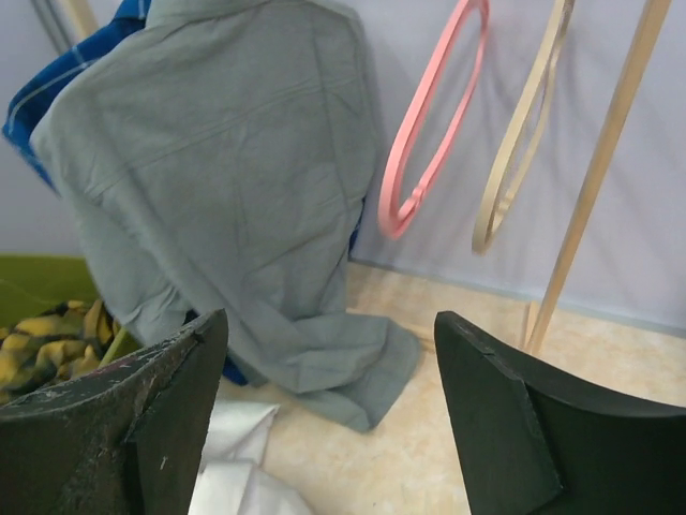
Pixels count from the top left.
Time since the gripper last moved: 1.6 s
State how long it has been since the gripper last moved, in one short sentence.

The gripper last moved 1.6 seconds ago.

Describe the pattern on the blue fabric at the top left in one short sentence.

It has a checked pattern with thin pale lines.

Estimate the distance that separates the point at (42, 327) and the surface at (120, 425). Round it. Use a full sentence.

The segment joining the point at (42, 327) and the surface at (120, 425) has a length of 0.70 m.

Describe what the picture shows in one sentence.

Between two dark gripper fingers, a grey long-sleeved garment hangs over a pale surface, with blue checked fabric behind it, hanging loops to the right, and a green container of patterned cloth to the left.

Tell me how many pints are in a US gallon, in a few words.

Eight pints

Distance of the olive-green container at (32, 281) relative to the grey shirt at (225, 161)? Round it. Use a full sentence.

The distance separating the grey shirt at (225, 161) and the olive-green container at (32, 281) is roughly 0.49 m.

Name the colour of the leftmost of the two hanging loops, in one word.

Pink

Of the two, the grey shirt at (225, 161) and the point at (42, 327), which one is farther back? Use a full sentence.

Comparing the point at (42, 327) and the grey shirt at (225, 161), the more distant object is the point at (42, 327).

